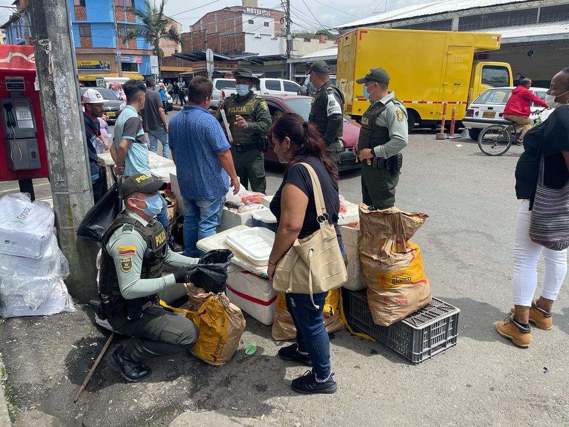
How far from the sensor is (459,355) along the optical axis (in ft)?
10.0

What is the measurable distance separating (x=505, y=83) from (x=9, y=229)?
1503 centimetres

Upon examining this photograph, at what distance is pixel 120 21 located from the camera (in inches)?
1845

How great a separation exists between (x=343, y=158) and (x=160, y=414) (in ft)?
21.2

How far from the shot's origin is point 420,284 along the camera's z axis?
3080mm

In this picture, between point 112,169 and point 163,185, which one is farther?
point 112,169

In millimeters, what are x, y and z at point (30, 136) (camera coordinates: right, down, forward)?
(-2754, -834, 4582)

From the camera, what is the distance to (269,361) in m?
3.04

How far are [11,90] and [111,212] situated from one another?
6.49ft

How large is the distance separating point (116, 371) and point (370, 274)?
194 cm

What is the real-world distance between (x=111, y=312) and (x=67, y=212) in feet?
4.64

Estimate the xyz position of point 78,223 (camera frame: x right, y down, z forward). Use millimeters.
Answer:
(-1834, 91, 3758)

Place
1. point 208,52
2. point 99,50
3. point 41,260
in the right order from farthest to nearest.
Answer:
point 99,50 → point 208,52 → point 41,260

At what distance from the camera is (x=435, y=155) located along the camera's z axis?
10.6m

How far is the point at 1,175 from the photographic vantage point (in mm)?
4676

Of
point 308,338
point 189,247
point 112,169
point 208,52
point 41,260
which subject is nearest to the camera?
point 308,338

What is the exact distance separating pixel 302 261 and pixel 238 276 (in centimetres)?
120

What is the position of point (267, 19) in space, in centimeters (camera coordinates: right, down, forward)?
(-199, -2280, 4966)

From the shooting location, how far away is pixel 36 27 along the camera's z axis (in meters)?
3.34

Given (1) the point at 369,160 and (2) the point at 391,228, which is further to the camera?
(1) the point at 369,160

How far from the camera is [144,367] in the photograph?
293cm

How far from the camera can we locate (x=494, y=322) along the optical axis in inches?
137

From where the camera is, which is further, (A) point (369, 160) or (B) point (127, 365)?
(A) point (369, 160)
